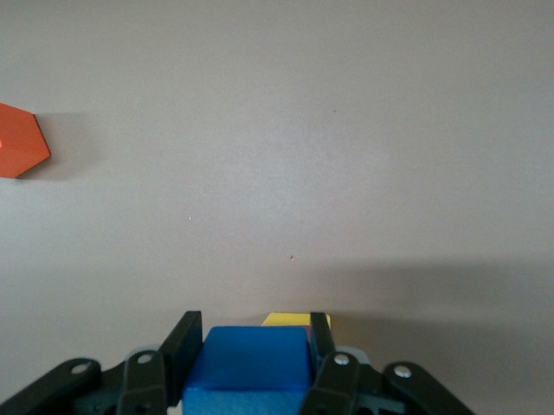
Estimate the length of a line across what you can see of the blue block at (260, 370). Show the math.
Physical size ≈ 4.6 cm
Edges: (191, 370), (310, 370)
Size in the image = 310 - 191 = 119 px
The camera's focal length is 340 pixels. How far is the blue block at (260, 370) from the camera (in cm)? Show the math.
Depth = focal length × physical size / size in the image = 340 × 4.6 / 119 = 13.1 cm
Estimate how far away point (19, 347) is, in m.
0.323
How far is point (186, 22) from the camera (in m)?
0.298
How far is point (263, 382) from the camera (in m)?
0.122
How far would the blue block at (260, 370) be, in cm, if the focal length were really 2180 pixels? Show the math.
Depth = focal length × physical size / size in the image = 2180 × 4.6 / 119 = 84.3 cm
